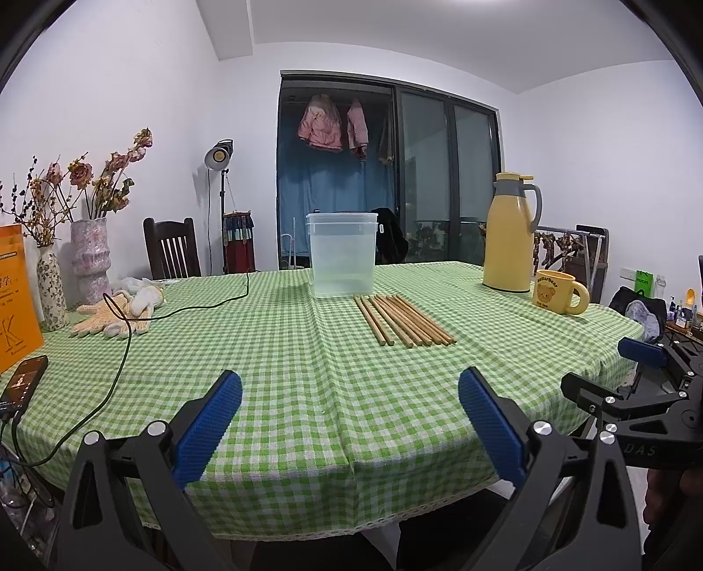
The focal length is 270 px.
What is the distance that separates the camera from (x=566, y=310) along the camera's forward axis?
419mm

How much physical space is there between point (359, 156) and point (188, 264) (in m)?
2.473

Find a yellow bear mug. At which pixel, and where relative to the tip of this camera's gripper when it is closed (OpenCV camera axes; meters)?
(558, 292), offset (0.419, -0.042, 0.288)

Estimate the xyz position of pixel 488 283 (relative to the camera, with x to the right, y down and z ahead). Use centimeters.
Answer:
(36.8, -3.3, 64.5)

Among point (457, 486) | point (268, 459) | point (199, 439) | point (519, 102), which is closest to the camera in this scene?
point (199, 439)

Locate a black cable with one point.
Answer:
[176, 310]

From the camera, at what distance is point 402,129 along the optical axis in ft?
7.032

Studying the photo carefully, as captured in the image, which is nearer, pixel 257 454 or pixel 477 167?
pixel 257 454

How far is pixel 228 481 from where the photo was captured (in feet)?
0.455

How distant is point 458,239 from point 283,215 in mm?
2105

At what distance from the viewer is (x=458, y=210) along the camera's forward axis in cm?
246.0

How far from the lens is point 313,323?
41.6 cm

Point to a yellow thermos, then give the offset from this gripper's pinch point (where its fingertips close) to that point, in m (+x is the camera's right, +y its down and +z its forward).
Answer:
[512,233], offset (0.407, -0.191, 0.439)

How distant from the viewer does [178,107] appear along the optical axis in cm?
104.1

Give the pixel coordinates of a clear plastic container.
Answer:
(342, 254)

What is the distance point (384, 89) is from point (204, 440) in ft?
9.664

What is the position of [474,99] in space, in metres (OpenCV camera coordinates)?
(1.343, -2.105, 2.077)

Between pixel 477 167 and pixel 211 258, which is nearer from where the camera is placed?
pixel 211 258

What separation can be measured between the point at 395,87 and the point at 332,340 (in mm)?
2672

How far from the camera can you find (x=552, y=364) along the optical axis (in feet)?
0.844

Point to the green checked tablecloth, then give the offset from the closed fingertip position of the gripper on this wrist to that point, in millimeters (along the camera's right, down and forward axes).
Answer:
(286, 352), offset (-77, 35, 196)

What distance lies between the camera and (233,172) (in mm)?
1782

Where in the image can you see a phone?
[24,378]
